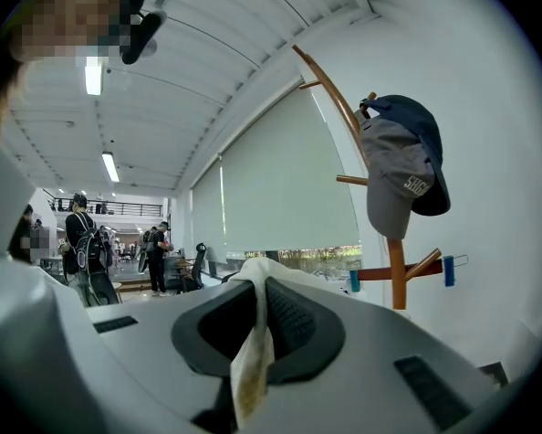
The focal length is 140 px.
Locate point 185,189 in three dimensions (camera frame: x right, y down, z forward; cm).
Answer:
(-228.0, -73.0, 327.3)

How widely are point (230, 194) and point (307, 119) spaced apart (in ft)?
4.456

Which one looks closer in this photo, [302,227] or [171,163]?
[302,227]

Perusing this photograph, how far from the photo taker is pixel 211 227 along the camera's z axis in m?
2.334

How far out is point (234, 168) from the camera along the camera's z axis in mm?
1848

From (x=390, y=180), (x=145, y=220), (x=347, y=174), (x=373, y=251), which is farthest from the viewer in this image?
(x=145, y=220)

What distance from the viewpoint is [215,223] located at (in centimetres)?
221.7

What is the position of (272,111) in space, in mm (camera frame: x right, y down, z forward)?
(29, -1222, 1373)

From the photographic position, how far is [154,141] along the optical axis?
1802 millimetres

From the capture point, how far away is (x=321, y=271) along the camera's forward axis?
113.3 centimetres

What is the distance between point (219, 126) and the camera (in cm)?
176.0

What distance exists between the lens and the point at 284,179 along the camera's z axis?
126.5 cm

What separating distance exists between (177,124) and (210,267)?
262.1 cm

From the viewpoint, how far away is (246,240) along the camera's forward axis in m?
1.627

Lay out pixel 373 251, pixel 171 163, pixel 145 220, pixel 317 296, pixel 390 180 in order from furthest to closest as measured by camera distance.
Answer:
1. pixel 145 220
2. pixel 171 163
3. pixel 373 251
4. pixel 390 180
5. pixel 317 296

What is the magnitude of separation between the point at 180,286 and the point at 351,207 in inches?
94.76

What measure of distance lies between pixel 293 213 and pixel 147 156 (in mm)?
3129

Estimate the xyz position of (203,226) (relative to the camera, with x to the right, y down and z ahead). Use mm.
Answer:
(-1387, 192, 2628)

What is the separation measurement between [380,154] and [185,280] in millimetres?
2449

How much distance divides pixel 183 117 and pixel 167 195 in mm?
2967

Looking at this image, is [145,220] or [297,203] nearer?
[297,203]

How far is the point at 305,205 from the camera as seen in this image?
111.8 centimetres

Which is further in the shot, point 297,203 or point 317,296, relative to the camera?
point 297,203
